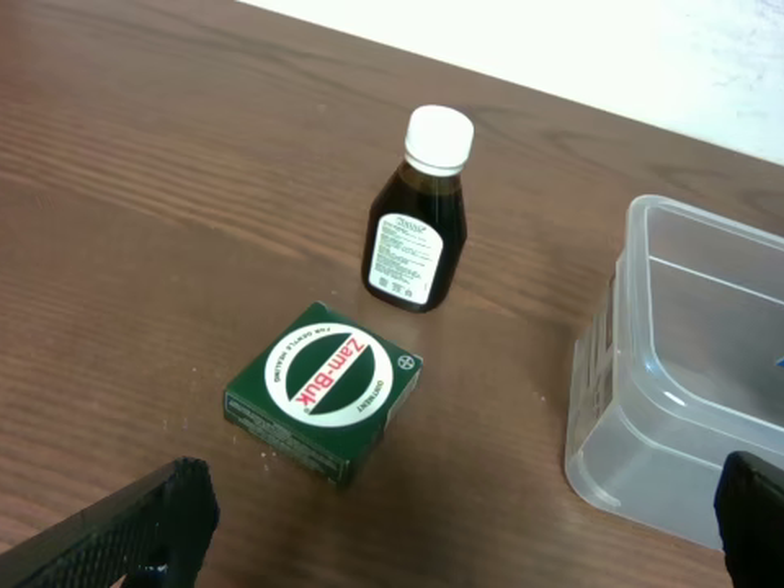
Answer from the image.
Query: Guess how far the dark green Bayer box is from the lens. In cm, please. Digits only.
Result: 23
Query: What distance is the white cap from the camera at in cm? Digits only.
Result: 24
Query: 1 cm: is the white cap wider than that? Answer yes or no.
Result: yes
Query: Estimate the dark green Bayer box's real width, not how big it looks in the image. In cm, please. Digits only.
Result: 6
